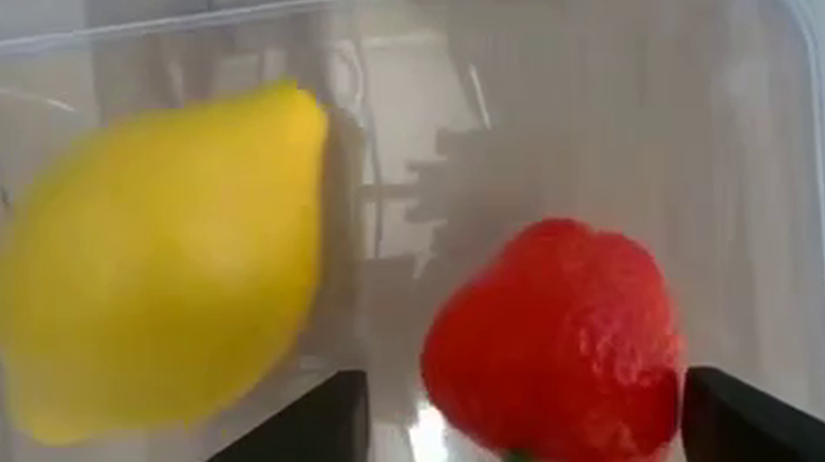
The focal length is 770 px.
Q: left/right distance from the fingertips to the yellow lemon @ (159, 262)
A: 55 mm left, more or less.
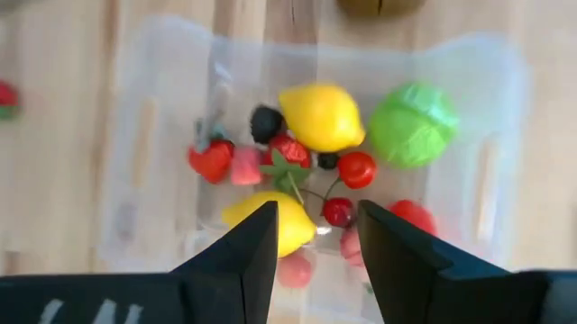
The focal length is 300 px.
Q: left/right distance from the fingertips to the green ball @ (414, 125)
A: 60 mm right, more or less.
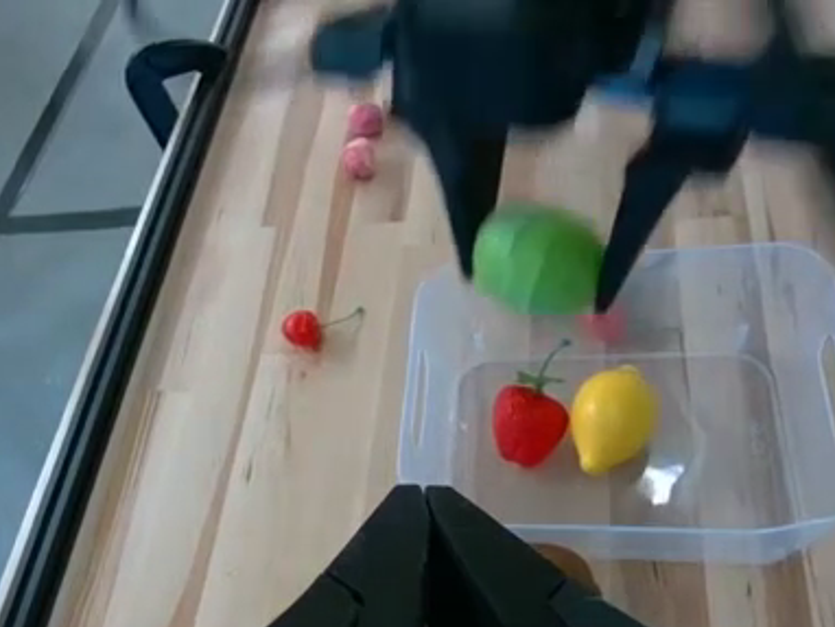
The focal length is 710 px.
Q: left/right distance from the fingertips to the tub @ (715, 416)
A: 174 mm right, more or less.
